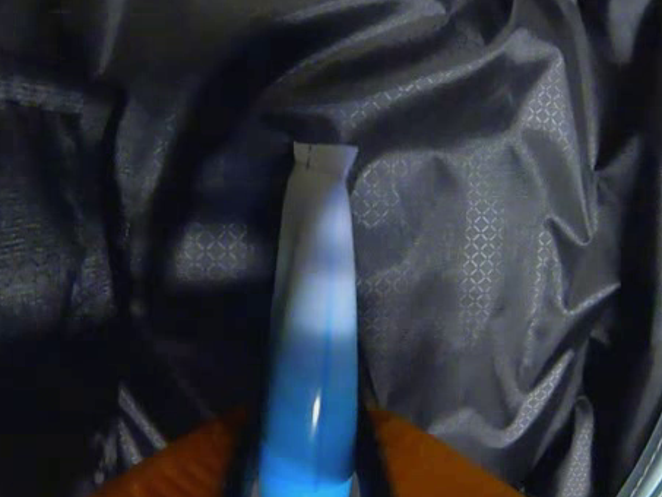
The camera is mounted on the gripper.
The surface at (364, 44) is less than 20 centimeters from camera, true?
Yep
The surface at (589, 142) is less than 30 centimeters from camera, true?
Yep
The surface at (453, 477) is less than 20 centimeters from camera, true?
Yep
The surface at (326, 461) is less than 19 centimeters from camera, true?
Yep
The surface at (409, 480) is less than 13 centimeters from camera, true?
Yep
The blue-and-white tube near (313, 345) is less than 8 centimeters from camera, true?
Nope
